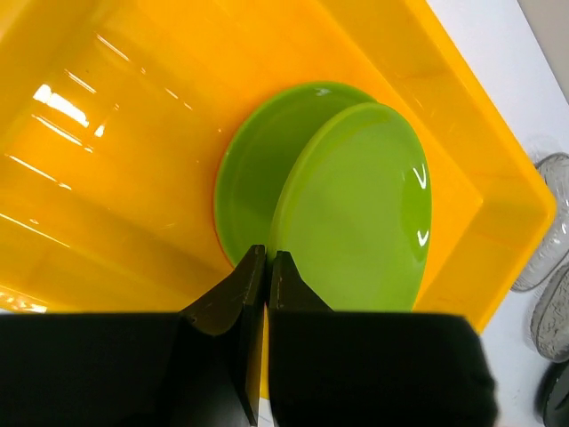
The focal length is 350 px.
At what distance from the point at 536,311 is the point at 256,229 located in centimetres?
41.7

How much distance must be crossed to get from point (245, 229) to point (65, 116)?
4.68 inches

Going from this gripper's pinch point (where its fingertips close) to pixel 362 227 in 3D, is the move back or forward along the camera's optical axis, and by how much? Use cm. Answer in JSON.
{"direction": "forward", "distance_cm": 5.3}

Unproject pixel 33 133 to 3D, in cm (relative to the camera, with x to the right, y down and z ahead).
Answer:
(-13.3, -4.4, 18.3)

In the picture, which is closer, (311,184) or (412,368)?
(412,368)

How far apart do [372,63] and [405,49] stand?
3.2cm

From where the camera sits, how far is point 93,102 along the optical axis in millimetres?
192

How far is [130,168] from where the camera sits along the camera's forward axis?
0.208 metres

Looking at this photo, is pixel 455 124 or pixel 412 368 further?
pixel 455 124

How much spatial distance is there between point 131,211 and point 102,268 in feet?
0.124

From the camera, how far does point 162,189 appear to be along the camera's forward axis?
21.8 centimetres

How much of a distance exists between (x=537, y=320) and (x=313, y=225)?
43.1 cm

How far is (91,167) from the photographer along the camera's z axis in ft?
0.652

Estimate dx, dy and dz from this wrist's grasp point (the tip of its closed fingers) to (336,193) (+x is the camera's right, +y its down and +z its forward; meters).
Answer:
(0.034, -0.029, 0.036)

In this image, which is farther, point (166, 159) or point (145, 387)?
point (166, 159)

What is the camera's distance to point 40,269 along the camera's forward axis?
16.6 centimetres

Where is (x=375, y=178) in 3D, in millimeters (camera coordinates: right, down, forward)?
(53, -22, 202)

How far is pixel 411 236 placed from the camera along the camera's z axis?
23.0 centimetres

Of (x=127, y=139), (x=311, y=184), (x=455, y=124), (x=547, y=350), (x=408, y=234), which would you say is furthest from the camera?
(x=547, y=350)

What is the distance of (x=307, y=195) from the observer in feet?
0.563

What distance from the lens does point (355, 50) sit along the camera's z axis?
0.248m

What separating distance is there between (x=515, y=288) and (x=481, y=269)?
0.133m

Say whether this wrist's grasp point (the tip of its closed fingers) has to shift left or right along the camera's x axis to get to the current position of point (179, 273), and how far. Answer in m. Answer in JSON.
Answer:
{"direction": "left", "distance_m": 0.065}

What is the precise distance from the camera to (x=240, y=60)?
0.717 feet

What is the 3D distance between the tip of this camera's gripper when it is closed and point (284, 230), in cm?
1.2

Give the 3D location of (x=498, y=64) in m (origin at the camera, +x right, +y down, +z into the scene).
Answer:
(0.194, -0.138, 0.313)

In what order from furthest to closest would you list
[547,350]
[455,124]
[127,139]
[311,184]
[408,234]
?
[547,350] → [455,124] → [408,234] → [127,139] → [311,184]
